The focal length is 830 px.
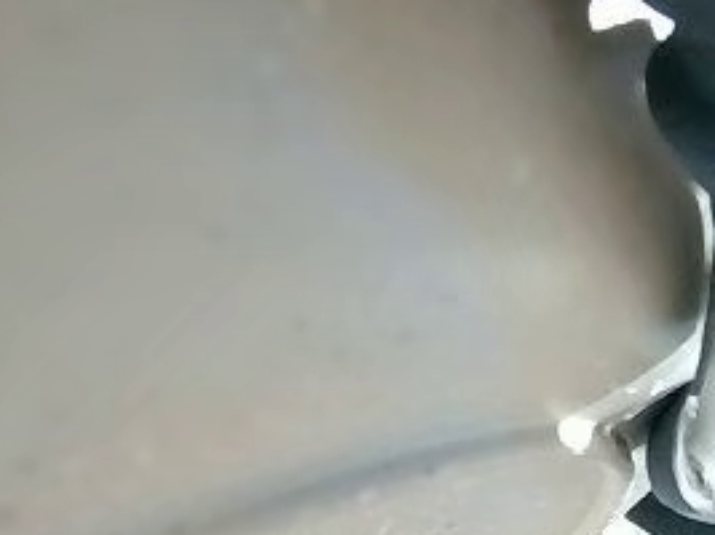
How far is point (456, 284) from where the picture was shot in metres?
0.102

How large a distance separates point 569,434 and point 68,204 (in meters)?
0.092

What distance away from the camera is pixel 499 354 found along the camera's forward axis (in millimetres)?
114

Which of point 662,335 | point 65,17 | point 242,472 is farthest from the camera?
point 662,335

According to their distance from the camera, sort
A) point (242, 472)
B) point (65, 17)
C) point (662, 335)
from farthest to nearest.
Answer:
point (662, 335) > point (242, 472) > point (65, 17)

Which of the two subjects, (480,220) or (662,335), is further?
(662,335)

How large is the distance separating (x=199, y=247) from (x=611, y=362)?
77 millimetres

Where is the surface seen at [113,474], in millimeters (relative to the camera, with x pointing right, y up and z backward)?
(-24, -21, -88)

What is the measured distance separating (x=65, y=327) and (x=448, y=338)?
0.045 metres

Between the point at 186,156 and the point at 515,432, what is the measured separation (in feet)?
0.231

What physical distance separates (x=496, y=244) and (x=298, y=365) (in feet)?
0.094

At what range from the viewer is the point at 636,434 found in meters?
0.149

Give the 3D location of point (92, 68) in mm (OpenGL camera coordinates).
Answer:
(-21, 16, -72)

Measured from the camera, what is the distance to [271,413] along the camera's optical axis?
9.4cm

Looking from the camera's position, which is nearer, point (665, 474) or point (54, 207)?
point (54, 207)

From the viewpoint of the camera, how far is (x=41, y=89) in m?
0.071

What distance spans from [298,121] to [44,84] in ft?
0.072

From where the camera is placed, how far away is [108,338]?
0.267 ft

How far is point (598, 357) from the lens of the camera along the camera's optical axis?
0.129 meters

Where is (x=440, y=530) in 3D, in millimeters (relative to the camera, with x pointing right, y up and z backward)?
(13, -41, -127)

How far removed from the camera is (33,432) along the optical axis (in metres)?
0.082

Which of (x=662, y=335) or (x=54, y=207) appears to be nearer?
(x=54, y=207)

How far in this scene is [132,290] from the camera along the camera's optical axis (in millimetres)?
81
